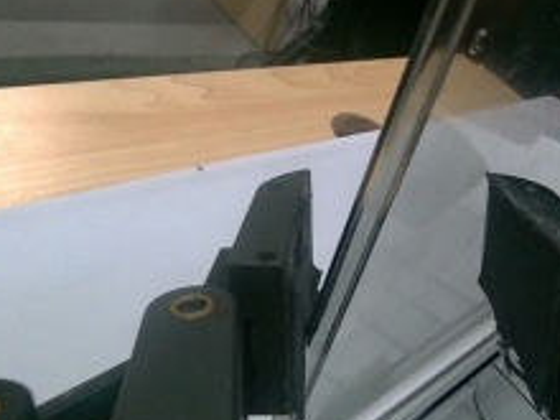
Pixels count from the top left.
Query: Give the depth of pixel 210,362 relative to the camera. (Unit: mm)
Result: 62 mm.
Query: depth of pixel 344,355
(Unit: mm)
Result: 107 mm.
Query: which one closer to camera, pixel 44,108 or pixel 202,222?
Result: Pixel 202,222.
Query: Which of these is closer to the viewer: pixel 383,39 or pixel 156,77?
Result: Pixel 156,77.
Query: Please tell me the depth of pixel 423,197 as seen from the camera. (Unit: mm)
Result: 93 mm.
